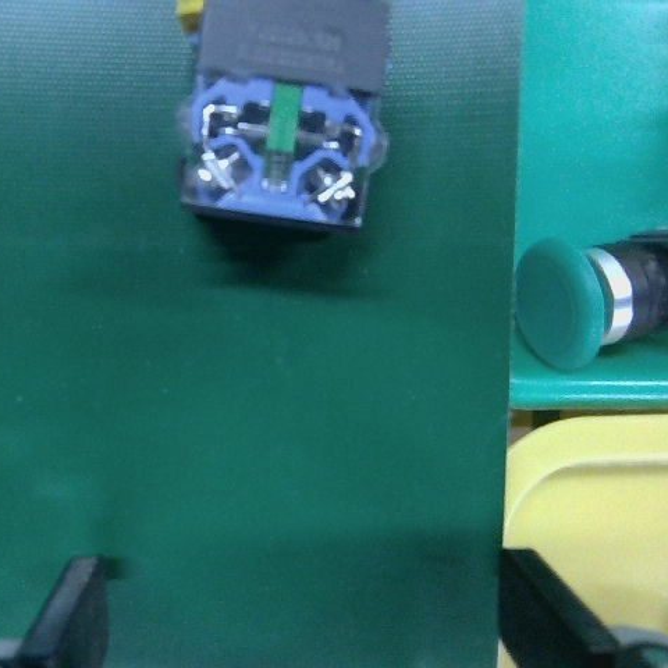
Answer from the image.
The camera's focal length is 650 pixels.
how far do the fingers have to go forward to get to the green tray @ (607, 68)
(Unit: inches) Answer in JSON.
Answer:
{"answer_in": 2.4}
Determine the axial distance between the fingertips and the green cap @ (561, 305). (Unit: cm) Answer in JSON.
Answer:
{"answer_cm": 3.1}
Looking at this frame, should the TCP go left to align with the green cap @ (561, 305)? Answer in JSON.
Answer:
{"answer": false}
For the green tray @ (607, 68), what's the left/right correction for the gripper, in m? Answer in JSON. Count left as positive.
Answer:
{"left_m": -0.102}
